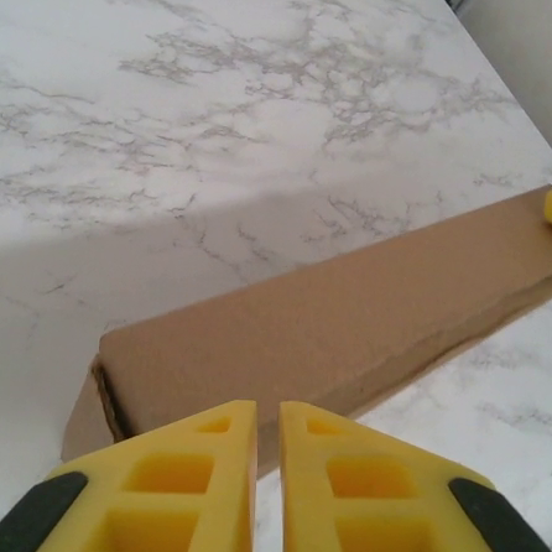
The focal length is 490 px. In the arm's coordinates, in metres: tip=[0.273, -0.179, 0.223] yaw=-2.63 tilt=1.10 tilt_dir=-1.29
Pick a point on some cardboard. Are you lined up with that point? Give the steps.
Cardboard: at (332, 333)
Where the gripper would land if lowered straight down: (115, 509)
Gap right in the picture ≈ 0.039 m
Gap up in the picture ≈ 0.042 m
Picture right, in the arm's axes = (cos(yaw), sin(yaw)) = (cos(-2.63), sin(-2.63)) = (-0.872, -0.490)
Picture up, in the arm's axes = (-sin(yaw), cos(yaw)) = (0.490, -0.872)
Move = gap right * picture right + gap up * picture up = 0.039 * (-0.872, -0.490) + 0.042 * (0.490, -0.872) = (-0.013, -0.056) m
Target = tip + move = (0.273, -0.179) + (-0.013, -0.056) = (0.260, -0.235) m
Length of the move = sqrt((-0.013)^2 + (-0.056)^2) = 0.057 m
Lined up (within 0.02 m)? 0.057 >= 0.02, so no
